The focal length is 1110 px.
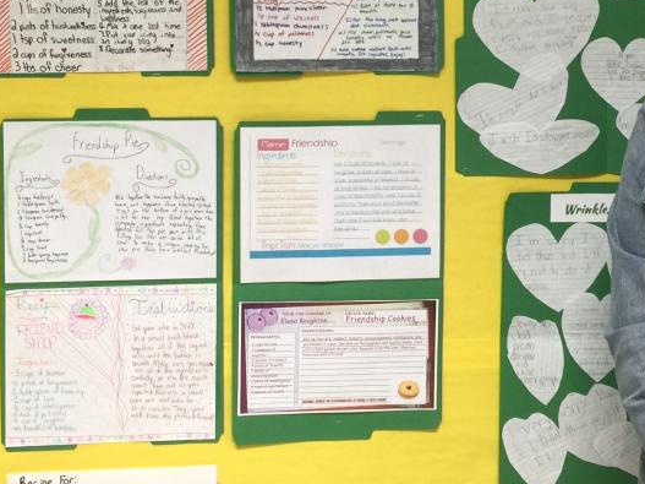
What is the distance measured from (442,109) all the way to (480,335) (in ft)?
1.12

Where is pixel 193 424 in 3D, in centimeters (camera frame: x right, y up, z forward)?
(-19, -26, 168)

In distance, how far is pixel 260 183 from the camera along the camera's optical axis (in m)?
1.61

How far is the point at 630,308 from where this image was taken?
141cm

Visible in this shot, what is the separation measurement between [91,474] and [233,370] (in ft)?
0.82

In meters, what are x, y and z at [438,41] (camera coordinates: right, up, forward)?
(0.17, 0.29, 1.60)

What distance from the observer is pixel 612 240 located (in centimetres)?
146

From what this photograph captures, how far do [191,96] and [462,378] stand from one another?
0.58 meters

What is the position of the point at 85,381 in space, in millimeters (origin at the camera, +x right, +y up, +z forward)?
(-339, -197, 1654)

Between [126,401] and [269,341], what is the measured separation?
0.73 ft

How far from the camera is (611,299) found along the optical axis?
1.50m

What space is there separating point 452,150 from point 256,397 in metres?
0.46

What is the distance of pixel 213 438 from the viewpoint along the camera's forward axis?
66.2 inches

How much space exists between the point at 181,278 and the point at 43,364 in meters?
0.23

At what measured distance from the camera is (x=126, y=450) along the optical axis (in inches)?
65.9

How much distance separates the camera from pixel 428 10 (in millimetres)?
1586

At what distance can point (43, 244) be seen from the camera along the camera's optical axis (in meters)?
1.61

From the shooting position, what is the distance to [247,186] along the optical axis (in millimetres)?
1614
